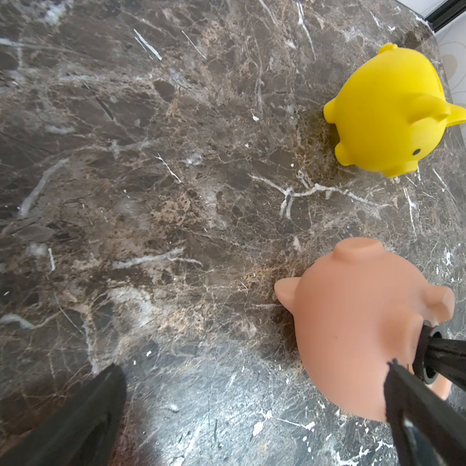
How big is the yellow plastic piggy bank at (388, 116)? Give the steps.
Real span ≈ 10.9 cm
Edge pixels: (351, 75), (425, 156)
Span in pixels = √((425 - 351)² + (156 - 75)²) = 110 px
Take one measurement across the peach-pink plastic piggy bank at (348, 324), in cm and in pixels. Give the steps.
Real span ≈ 10.2 cm
Edge pixels: (311, 379), (396, 254)
Span in pixels = √((396 - 311)² + (379 - 254)²) = 151 px
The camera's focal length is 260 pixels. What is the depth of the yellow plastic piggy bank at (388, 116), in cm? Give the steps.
Depth = focal length × real span / span in pixels = 260 × 10.9 / 110 = 25.8 cm
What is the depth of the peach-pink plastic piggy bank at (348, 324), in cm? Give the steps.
Depth = focal length × real span / span in pixels = 260 × 10.2 / 151 = 17.6 cm
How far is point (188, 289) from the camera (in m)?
0.19
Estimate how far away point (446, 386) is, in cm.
18.2
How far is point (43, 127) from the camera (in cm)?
16.1
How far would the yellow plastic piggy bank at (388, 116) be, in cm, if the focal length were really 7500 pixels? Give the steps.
Depth = focal length × real span / span in pixels = 7500 × 10.9 / 110 = 743.2 cm
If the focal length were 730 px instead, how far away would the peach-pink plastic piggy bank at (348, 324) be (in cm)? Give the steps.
Depth = focal length × real span / span in pixels = 730 × 10.2 / 151 = 49.3 cm
